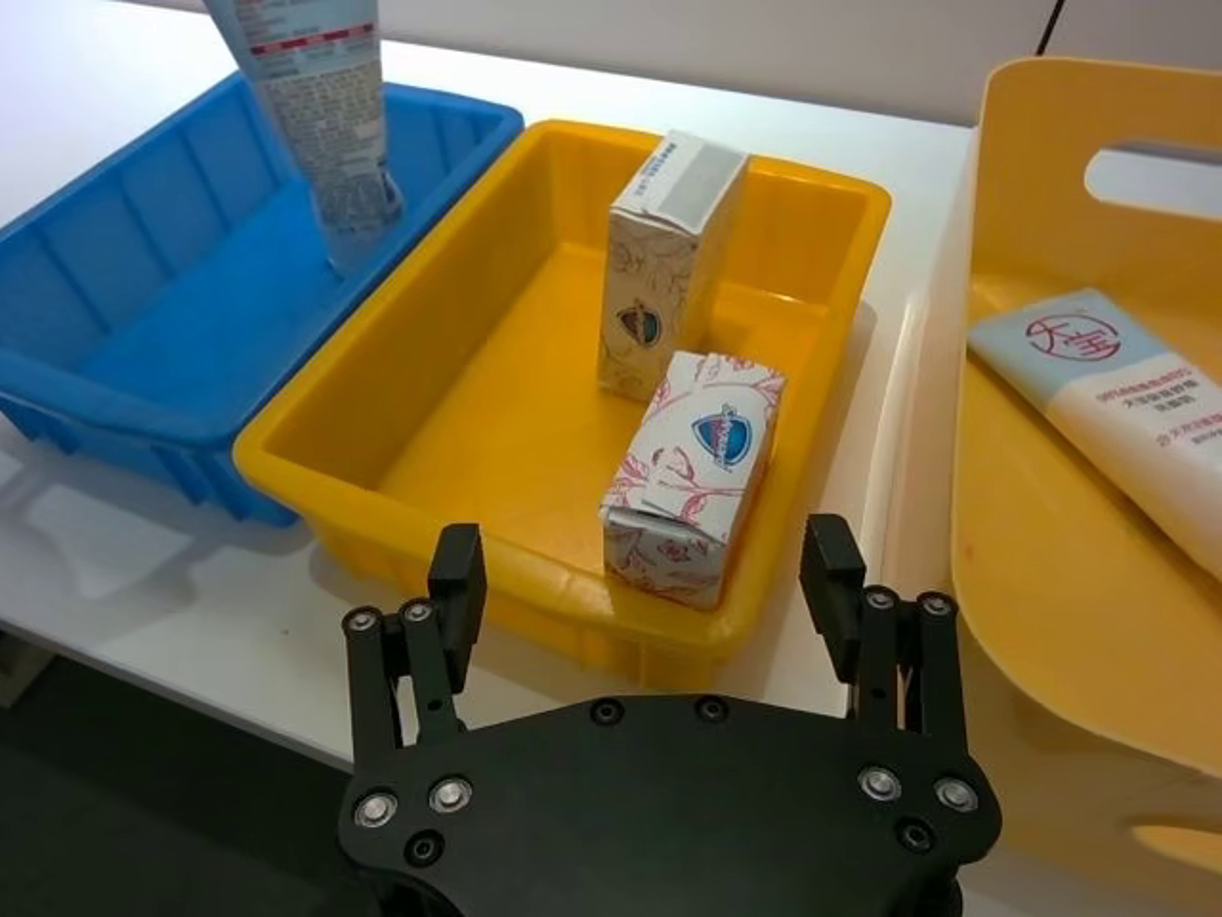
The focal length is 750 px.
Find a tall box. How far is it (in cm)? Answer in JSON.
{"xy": [669, 258], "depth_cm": 27.0}
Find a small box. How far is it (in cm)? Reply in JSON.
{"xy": [692, 480], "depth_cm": 19.1}
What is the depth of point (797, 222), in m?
0.352
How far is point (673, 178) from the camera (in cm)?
27.2
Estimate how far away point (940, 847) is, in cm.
9.8
